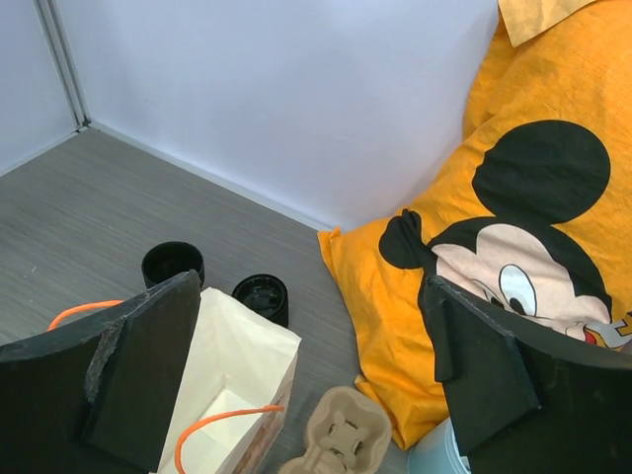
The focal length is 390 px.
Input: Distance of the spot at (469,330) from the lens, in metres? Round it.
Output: 0.10 metres
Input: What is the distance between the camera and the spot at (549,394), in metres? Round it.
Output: 0.07 metres
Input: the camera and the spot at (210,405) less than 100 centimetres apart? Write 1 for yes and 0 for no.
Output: 1
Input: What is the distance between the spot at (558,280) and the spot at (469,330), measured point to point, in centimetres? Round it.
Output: 46 centimetres
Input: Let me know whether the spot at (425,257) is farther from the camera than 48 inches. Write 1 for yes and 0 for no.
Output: 0
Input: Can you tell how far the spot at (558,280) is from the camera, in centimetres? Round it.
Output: 48 centimetres
